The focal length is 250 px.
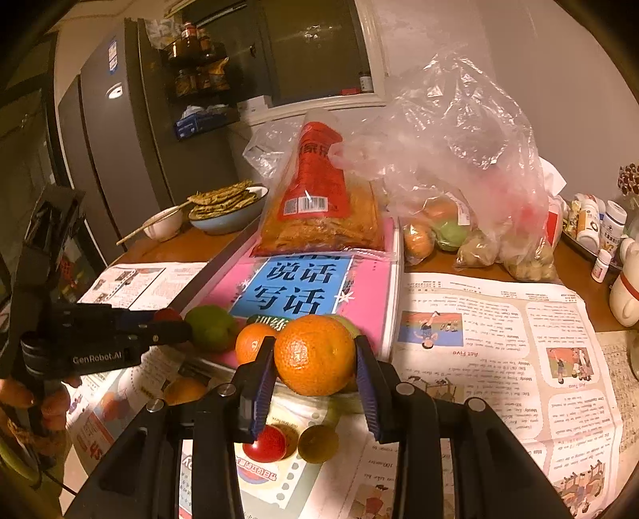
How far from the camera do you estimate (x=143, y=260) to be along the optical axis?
17.52 inches

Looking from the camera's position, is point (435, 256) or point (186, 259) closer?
point (435, 256)

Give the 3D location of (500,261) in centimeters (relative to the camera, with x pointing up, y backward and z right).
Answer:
(2.2, -24.3, 22.8)

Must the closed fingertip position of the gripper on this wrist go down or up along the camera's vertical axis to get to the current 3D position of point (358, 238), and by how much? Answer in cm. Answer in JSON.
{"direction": "up", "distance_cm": 8.6}

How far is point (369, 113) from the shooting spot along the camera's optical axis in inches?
40.15

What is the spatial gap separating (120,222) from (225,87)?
2.848 ft

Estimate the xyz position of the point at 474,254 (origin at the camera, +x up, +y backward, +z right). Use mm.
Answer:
(30, -253, 191)

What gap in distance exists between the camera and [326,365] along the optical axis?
0.307ft

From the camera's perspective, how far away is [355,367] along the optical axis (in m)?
0.103

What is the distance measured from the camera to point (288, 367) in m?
0.095

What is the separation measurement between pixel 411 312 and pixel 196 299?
24.1 cm

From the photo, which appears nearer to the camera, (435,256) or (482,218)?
(482,218)

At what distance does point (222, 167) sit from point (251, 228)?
1066 mm

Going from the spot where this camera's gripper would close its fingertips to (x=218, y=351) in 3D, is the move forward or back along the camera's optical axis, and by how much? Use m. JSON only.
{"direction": "forward", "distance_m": 0.072}

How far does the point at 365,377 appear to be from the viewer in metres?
0.087

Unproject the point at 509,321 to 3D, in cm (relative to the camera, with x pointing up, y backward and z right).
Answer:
(-4.2, -18.8, 19.2)

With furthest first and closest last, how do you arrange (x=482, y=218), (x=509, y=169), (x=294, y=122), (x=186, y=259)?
(x=294, y=122)
(x=186, y=259)
(x=482, y=218)
(x=509, y=169)

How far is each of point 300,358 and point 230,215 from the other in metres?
0.391

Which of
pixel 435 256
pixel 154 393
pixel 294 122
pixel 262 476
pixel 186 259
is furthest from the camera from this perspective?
pixel 294 122

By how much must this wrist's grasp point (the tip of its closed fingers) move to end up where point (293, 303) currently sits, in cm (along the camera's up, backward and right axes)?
(1.2, -12.0, -2.6)

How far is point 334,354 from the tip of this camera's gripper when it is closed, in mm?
34

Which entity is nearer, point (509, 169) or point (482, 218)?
point (509, 169)

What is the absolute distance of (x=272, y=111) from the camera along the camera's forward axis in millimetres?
1102

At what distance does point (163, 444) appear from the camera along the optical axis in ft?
0.160

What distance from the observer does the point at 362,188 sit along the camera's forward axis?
0.322 metres

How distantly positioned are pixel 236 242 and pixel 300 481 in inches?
12.13
